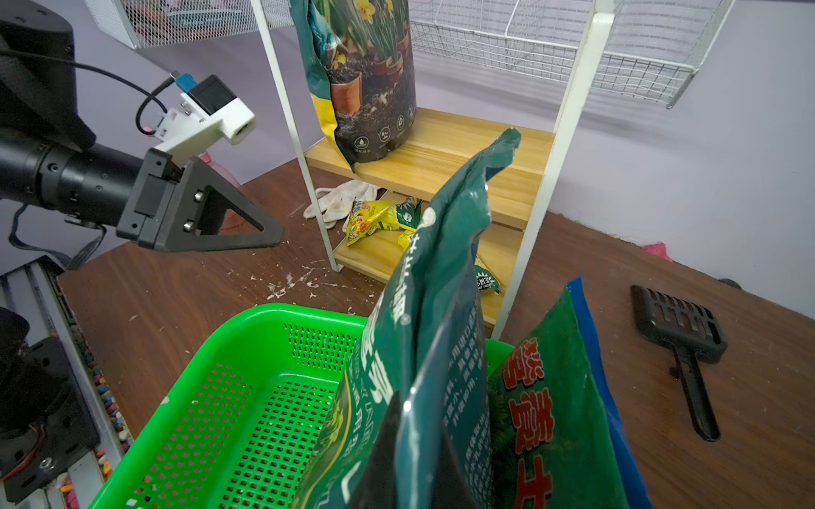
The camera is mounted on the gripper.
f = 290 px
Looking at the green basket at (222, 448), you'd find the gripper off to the right in this shot.
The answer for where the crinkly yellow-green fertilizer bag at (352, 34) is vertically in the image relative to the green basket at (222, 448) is up.
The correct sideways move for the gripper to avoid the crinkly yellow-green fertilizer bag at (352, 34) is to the right.
